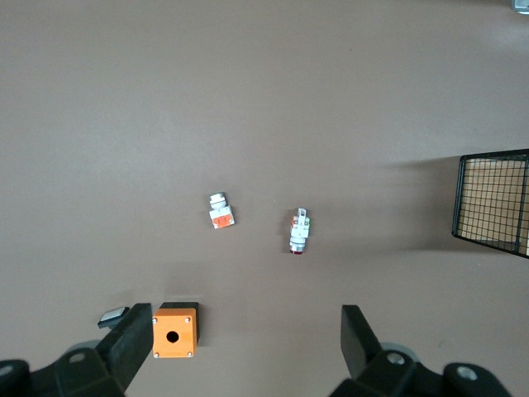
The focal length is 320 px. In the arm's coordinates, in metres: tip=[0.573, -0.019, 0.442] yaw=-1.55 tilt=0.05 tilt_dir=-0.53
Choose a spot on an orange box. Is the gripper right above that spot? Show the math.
Orange box: pixel (175, 322)
Where the gripper would land: (255, 225)
Gap right in the picture ≈ -0.143 m
Gap up in the picture ≈ -0.162 m
Picture right, in the arm's axes = (cos(yaw), sin(yaw)) = (cos(-1.55), sin(-1.55)) = (0.021, -1.000)
Picture up, in the arm's axes = (-sin(yaw), cos(yaw)) = (1.000, 0.021)
Move = gap right × picture right + gap up × picture up = -0.143 × (0.021, -1.000) + (-0.162) × (1.000, 0.021) = (-0.165, 0.140) m
Target = tip + move = (0.573, -0.019) + (-0.165, 0.140) = (0.408, 0.121) m
Distance to move = √((-0.165)² + 0.140²) = 0.216 m
Lined up (within 0.02 m)? 0.216 ≥ 0.02, so no
